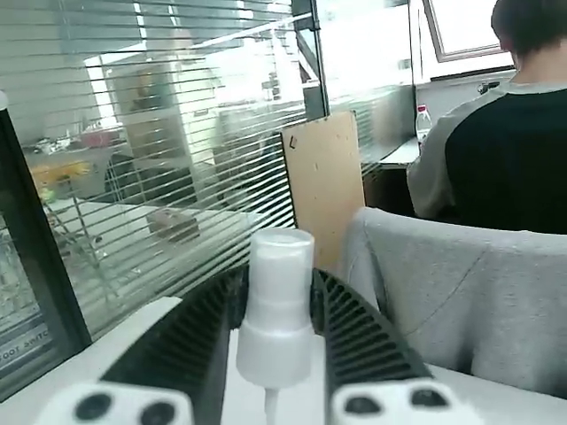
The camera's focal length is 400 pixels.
I want to know how far point x=51, y=390 is from the camera.
Answer:
64.7 cm
What depth would a depth sensor at the camera report for point x=151, y=291?
Answer:
88.6 cm
Quick sanity check: point x=24, y=166 more than 35 cm out from the camera? Reply YES or NO.
Answer:
YES
Would you say point x=546, y=89 sits under 30 cm away from the camera? Reply YES or NO.
Answer:
NO
